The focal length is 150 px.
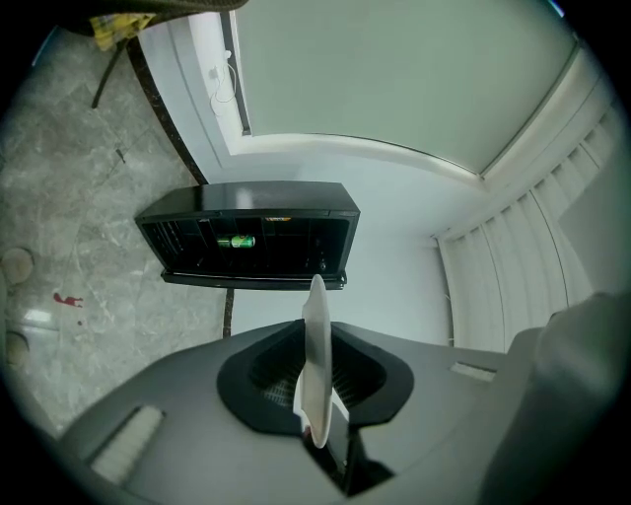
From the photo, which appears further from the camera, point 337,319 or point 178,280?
point 337,319

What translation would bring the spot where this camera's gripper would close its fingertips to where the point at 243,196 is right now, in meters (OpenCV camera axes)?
(-0.303, -0.268, 0.444)

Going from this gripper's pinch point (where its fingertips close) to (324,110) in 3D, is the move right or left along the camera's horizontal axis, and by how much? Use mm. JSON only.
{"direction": "right", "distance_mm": 47}

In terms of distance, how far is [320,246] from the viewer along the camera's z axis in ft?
2.651

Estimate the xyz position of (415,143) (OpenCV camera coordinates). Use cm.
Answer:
(72.4, -76.8, 82.6)

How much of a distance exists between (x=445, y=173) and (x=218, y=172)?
1650mm

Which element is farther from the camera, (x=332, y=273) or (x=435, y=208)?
(x=435, y=208)

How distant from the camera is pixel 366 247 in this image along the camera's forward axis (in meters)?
1.699

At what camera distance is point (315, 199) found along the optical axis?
547mm

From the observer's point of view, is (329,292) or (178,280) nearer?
(178,280)

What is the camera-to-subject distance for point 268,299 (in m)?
1.450

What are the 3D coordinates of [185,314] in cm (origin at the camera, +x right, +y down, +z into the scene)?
(-92.8, 46.5, 82.0)

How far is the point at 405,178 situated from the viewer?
2.971 ft

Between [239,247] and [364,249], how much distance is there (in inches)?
53.54

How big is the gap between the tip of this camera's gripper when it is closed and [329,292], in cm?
145.0

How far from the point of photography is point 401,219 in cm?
140.6

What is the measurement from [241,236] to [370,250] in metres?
1.406

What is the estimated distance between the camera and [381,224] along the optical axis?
149.8 cm

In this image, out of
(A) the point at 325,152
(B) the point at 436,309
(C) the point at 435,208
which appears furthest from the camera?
(B) the point at 436,309

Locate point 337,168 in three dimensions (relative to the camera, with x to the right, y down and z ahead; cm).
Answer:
(14.0, -51.5, 87.2)

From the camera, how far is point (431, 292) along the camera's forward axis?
1.542 metres

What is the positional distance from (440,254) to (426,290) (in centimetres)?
60.7

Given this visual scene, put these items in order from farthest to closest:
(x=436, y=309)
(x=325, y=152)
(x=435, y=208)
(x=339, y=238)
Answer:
(x=436, y=309)
(x=435, y=208)
(x=325, y=152)
(x=339, y=238)

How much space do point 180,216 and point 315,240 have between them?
0.661 m

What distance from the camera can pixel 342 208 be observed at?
50.3 centimetres

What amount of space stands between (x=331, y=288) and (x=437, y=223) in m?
1.612

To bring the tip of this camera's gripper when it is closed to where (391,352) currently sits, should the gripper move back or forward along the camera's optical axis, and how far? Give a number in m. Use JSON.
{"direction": "back", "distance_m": 0.053}
